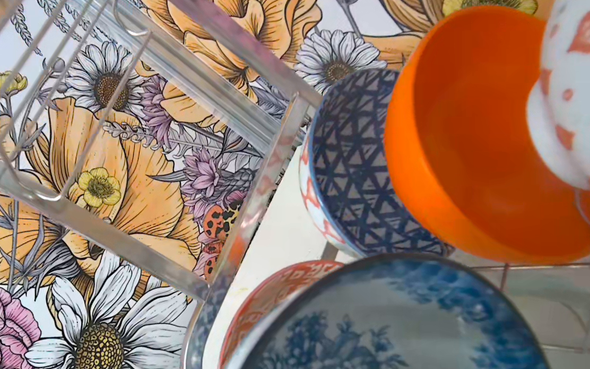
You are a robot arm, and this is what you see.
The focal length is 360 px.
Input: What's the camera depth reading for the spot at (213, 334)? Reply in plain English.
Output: I'd estimate 20.7 centimeters.
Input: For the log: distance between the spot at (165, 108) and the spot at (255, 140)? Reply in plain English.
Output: Straight line: 16.7 centimeters.
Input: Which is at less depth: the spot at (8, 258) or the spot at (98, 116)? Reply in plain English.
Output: Pretty sure it's the spot at (8, 258).
